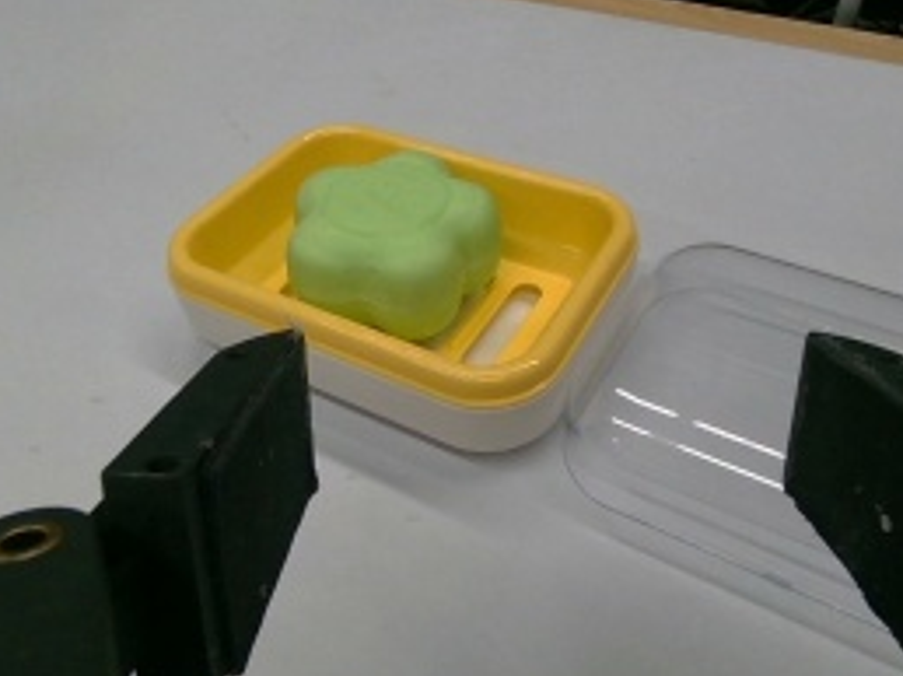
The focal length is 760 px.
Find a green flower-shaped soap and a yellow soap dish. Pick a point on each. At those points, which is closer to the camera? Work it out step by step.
Green flower-shaped soap: at (397, 239), depth ~ 21.2 cm
Yellow soap dish: at (474, 383), depth ~ 18.9 cm
Compare the depths: 18.9 < 21.2
Closer: yellow soap dish
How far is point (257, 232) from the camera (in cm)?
25.6
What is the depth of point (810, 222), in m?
0.281
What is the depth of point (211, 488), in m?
0.068
